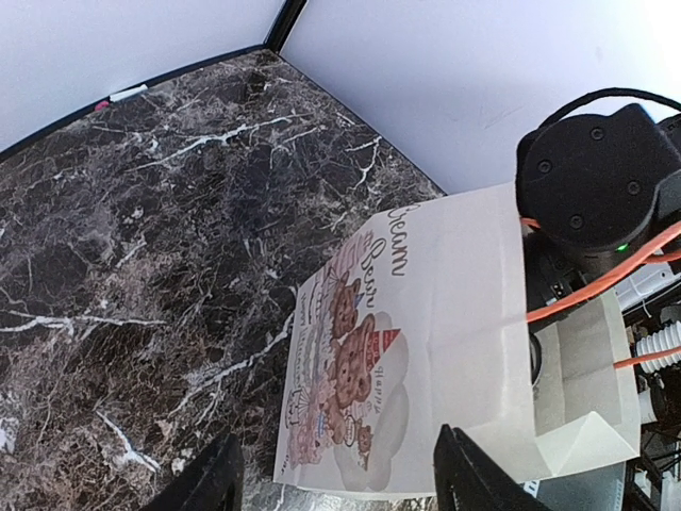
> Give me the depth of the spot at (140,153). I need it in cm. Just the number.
39.1
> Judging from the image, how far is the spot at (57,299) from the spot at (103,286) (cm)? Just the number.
4.8
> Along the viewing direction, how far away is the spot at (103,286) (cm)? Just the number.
30.0
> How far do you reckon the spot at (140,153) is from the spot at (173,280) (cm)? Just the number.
17.4
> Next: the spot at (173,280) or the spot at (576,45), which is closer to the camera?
spot at (173,280)
